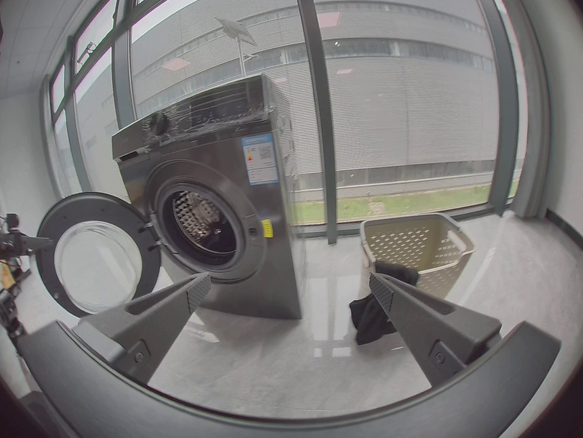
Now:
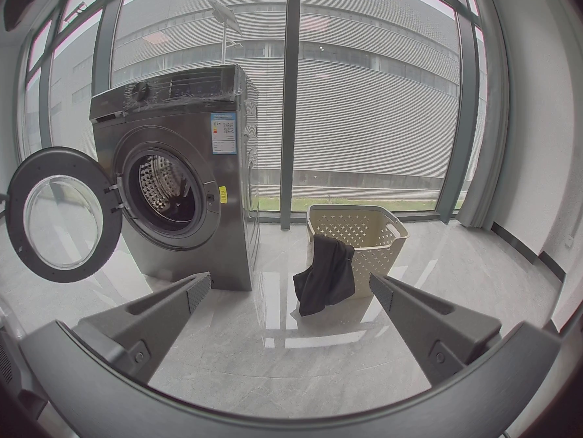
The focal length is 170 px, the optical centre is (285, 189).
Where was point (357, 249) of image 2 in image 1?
[421, 273]
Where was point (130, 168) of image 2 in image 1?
[163, 204]
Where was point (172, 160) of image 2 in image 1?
[205, 194]
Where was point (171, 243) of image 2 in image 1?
[215, 276]
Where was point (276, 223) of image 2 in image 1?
[322, 237]
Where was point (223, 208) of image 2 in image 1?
[268, 242]
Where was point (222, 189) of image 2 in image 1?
[265, 222]
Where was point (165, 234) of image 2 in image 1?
[209, 268]
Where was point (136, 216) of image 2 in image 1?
[176, 251]
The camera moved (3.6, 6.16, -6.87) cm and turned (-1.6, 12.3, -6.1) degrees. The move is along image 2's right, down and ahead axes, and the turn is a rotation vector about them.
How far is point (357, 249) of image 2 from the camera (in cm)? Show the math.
In image 1: (421, 273)
Lens distortion: too large to triangulate
Depth: about 51.3 cm
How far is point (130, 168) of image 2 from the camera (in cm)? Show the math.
In image 1: (163, 204)
Lens distortion: too large to triangulate
Depth: about 44.9 cm
